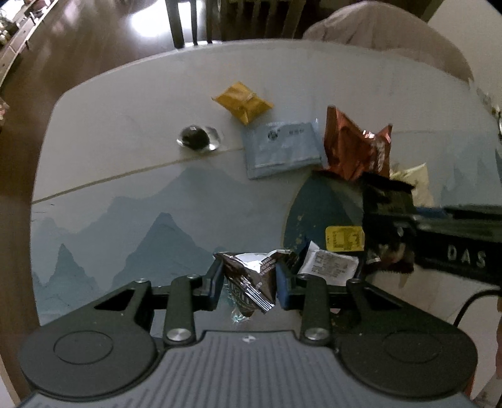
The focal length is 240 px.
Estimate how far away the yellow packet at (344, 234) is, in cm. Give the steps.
Physical size ≈ 2.7 cm
Edge pixels: (344, 225), (345, 252)
Size in pixels = √((345 − 344)² + (252 − 225)²) = 27 px
Depth = focal length × physical size / size in pixels = 240 × 2.7 / 27 = 24.0 cm
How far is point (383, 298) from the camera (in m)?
0.08
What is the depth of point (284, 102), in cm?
26.9
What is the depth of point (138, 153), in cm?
23.9
